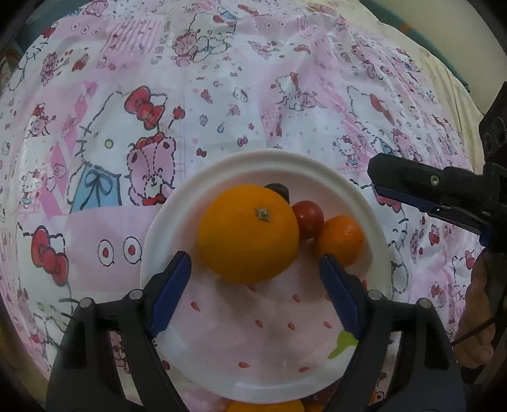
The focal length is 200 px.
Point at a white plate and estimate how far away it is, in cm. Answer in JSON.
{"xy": [196, 355], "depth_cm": 9.6}
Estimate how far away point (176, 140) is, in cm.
14.4
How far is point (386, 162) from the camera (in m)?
0.087
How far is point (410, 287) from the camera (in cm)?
15.4
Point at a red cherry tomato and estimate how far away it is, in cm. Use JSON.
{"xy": [309, 215], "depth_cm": 13.8}
